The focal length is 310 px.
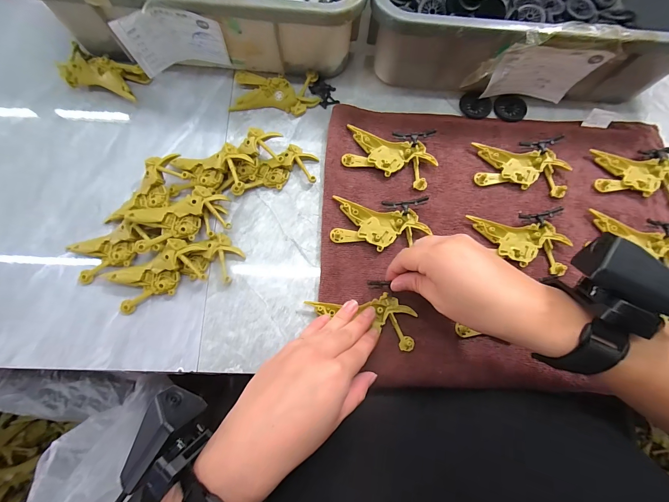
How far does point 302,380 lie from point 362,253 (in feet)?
0.491

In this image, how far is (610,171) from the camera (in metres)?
0.349

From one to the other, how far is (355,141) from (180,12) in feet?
0.690

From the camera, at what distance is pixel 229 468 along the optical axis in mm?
192

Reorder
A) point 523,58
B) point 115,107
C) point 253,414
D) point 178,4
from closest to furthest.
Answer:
1. point 253,414
2. point 178,4
3. point 523,58
4. point 115,107

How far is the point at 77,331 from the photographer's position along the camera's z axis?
30.9cm

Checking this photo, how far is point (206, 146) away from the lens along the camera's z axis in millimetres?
362

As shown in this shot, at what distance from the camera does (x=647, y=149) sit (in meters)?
0.354

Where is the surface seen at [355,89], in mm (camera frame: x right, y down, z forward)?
(26, -201, 383)

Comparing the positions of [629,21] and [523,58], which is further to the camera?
[629,21]

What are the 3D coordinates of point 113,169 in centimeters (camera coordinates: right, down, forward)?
(-25.1, -9.2, 35.0)

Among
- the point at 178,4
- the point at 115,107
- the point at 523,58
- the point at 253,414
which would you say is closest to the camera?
the point at 253,414

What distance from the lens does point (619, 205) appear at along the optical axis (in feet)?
1.117

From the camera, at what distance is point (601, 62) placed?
315 millimetres

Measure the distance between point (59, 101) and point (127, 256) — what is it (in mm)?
238

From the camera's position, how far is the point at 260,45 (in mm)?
341

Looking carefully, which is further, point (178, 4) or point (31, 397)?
point (31, 397)

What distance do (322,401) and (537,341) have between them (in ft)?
0.500

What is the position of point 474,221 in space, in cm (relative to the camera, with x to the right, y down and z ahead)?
(15.0, -3.2, 33.0)

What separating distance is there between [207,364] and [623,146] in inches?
20.53

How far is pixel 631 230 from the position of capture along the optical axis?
1.063 feet

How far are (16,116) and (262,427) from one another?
0.453 m

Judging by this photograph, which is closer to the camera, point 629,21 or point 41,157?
point 41,157
